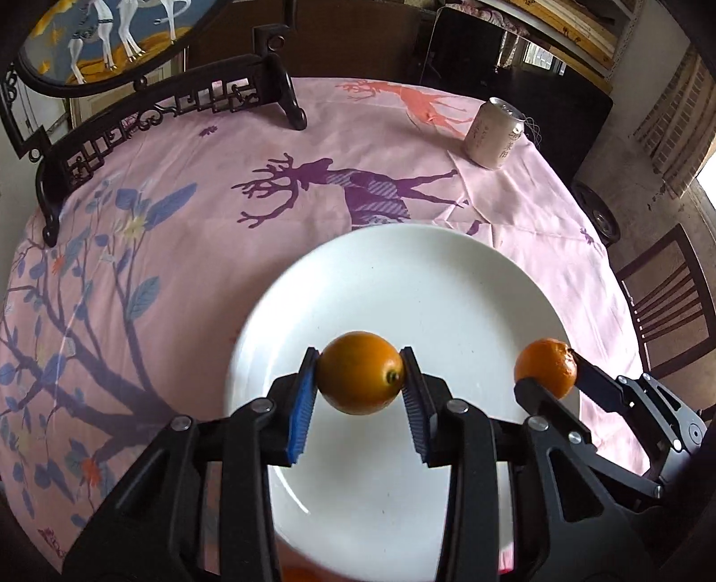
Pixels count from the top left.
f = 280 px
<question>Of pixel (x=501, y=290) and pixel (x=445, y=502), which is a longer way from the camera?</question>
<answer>pixel (x=501, y=290)</answer>
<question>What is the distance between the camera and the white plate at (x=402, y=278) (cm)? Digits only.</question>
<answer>20.2</answer>
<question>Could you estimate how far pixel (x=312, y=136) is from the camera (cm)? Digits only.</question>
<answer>29.4</answer>
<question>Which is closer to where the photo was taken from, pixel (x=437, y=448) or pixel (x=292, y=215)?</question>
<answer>pixel (x=437, y=448)</answer>
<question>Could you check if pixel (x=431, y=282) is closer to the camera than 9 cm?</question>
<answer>no</answer>
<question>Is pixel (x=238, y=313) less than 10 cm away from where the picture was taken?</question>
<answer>no</answer>
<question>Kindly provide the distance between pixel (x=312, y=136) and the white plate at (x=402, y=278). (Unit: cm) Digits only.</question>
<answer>21.5</answer>
